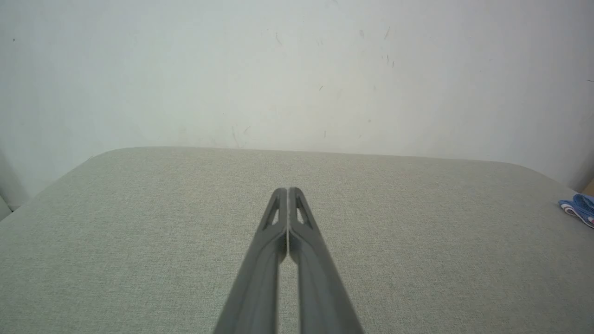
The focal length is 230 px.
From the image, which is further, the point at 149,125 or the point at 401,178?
the point at 149,125

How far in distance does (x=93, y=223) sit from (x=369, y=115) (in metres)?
0.636

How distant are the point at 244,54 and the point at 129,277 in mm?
510

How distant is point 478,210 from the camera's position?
0.335 meters

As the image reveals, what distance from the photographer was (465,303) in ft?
0.725

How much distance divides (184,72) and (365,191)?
0.526 meters

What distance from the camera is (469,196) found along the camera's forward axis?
365mm

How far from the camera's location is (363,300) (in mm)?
218

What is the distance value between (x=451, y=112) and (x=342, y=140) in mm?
326

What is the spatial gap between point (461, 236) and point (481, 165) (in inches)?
10.53

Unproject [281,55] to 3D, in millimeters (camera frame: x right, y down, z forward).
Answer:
(-34, -262, 564)

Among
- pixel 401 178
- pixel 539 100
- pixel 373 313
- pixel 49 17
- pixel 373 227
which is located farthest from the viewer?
pixel 539 100

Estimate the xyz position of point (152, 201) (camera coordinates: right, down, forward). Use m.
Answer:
(-0.206, 0.058, 0.326)

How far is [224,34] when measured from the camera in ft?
1.754

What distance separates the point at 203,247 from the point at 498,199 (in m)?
0.447

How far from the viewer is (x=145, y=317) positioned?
0.193 metres

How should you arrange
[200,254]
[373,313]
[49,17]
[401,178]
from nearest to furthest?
[373,313] < [200,254] < [401,178] < [49,17]

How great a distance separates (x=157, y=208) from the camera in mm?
311

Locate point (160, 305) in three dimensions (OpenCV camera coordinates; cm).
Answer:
(-12.2, 13.1, 20.2)

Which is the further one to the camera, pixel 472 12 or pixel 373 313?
pixel 472 12

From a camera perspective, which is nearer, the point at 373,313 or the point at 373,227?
the point at 373,313

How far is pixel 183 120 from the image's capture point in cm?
64.6

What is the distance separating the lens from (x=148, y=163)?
1.424ft
